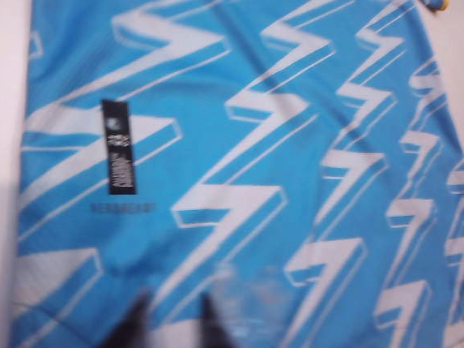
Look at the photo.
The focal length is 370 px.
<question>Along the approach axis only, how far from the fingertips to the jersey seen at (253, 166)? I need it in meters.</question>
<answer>about 0.152 meters</answer>
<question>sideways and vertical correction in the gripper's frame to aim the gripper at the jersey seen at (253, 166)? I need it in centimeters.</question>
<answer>right by 3.7 centimeters / down by 4.7 centimeters</answer>
